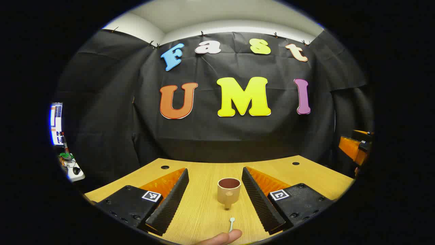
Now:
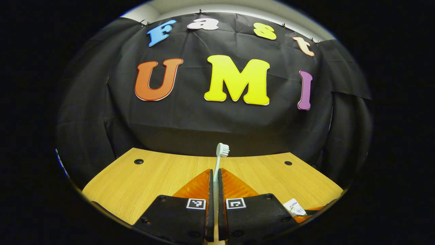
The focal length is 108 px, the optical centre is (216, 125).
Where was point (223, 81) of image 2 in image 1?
[231, 99]
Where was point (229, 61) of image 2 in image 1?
[234, 82]
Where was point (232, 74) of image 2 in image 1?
[238, 93]
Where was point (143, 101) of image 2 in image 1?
[169, 120]
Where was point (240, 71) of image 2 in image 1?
[243, 90]
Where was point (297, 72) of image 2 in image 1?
[292, 81]
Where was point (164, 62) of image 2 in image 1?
[182, 86]
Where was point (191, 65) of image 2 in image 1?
[204, 88]
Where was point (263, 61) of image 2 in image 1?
[262, 77]
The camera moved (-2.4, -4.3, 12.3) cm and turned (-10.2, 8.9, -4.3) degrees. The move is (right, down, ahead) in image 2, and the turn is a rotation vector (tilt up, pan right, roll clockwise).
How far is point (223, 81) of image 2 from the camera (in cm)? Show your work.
In image 1: (231, 99)
Lens distortion: too large to triangulate
Depth ≈ 50.0 cm
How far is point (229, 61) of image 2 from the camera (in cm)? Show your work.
In image 1: (234, 82)
Lens distortion: too large to triangulate
Depth ≈ 47.9 cm
